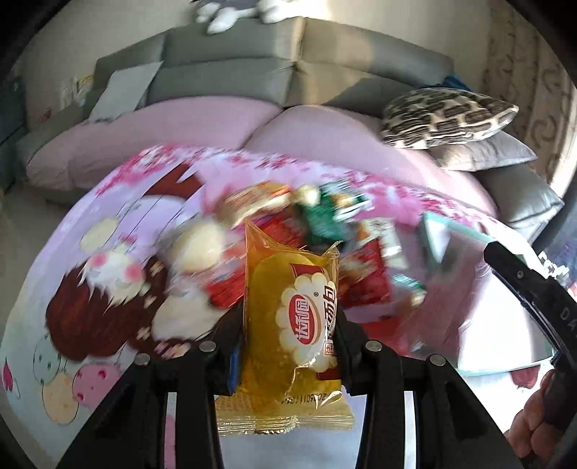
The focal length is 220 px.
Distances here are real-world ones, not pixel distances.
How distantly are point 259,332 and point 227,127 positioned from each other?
1.998 ft

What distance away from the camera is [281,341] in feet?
0.26

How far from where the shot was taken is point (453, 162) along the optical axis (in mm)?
442

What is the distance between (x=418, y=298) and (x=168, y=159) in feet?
1.46

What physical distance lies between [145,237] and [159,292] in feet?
0.25

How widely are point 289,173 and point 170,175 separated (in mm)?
199

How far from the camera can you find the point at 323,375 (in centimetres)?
7.7

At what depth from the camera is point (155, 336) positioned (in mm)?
167

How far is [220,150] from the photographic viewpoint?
39.7cm

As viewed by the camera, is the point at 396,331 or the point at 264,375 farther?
the point at 396,331

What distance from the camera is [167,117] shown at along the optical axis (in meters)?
0.58

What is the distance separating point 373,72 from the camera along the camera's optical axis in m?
0.69

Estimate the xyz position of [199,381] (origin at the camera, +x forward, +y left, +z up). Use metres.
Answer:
(0.058, 0.028, -0.043)

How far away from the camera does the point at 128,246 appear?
0.21 metres

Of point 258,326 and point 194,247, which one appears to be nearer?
point 258,326

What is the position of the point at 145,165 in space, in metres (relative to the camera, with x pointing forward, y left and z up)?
(0.333, 0.268, 0.157)

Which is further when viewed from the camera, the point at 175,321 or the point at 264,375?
the point at 175,321

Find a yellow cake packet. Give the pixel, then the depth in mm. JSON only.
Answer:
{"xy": [289, 318], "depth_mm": 82}
